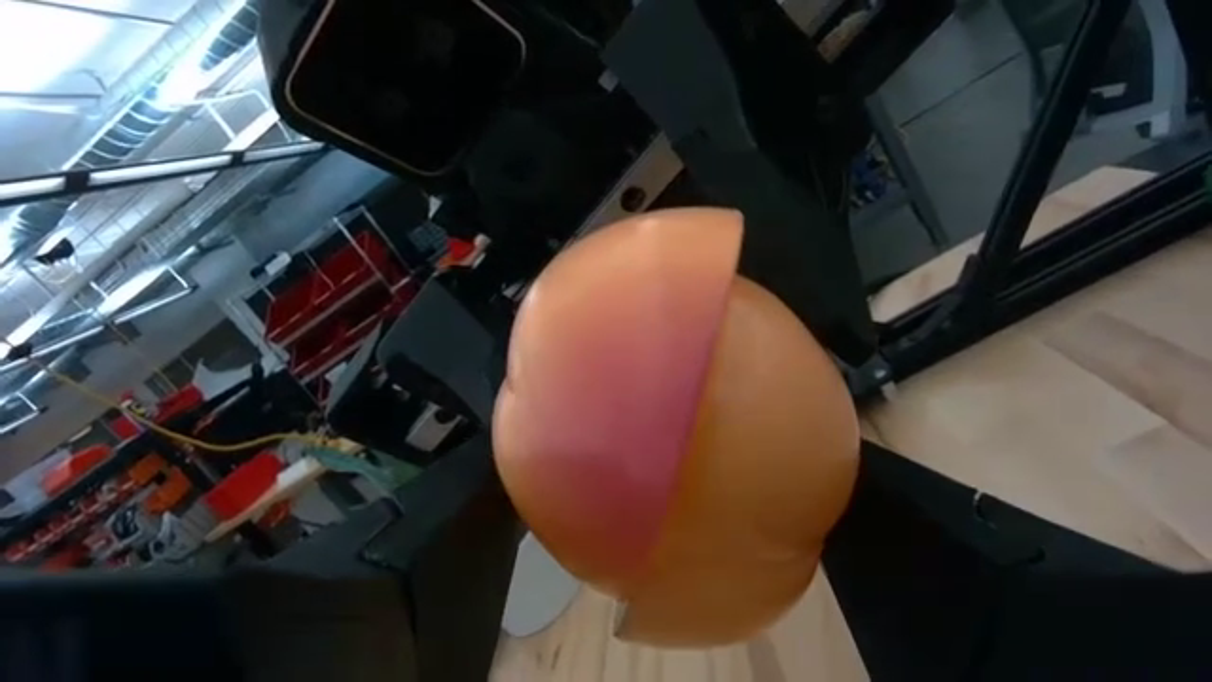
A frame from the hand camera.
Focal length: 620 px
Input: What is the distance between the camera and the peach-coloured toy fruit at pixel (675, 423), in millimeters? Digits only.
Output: 70
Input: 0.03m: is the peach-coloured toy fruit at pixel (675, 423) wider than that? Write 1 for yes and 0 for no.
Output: 1
